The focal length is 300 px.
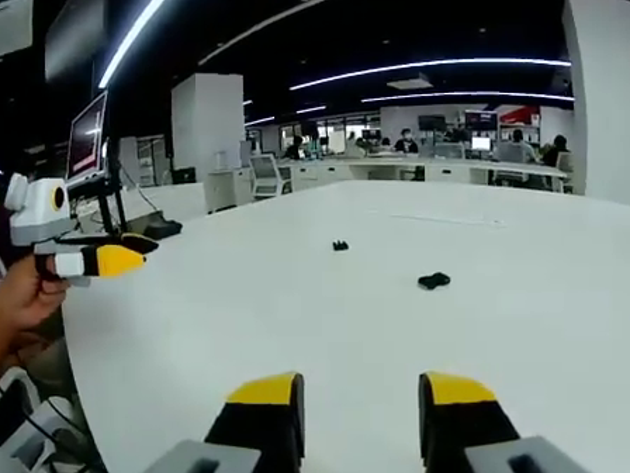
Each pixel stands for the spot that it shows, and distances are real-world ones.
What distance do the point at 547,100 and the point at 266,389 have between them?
6.38 meters

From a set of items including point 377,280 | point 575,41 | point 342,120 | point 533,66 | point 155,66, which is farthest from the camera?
point 342,120

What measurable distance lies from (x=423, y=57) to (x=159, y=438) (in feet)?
17.74

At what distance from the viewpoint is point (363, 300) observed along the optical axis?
282 mm

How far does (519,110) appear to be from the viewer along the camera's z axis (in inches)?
173.63

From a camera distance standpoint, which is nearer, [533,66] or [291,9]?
[291,9]

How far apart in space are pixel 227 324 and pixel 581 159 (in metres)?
2.86

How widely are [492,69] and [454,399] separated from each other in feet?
18.94

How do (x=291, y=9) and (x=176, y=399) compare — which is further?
(x=291, y=9)

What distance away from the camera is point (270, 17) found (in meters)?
3.16

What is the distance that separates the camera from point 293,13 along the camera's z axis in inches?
121.02

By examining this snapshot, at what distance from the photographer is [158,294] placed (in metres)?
0.33

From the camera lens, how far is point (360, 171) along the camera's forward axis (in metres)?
3.25

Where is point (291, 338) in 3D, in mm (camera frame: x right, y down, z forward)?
(-20, 80, 229)

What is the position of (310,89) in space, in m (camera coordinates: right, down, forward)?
(-0.194, -3.039, 5.702)

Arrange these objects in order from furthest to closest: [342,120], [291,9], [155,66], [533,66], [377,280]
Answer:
1. [342,120]
2. [155,66]
3. [533,66]
4. [291,9]
5. [377,280]

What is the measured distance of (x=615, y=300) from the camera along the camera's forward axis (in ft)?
0.63

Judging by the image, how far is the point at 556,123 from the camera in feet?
13.15

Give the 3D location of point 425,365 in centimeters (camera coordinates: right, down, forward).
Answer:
(7.2, 8.7, 17.8)

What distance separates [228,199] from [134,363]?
16.059ft

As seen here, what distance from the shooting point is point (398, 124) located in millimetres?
5587

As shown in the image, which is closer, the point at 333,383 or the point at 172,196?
the point at 333,383

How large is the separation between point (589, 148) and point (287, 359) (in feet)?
8.74
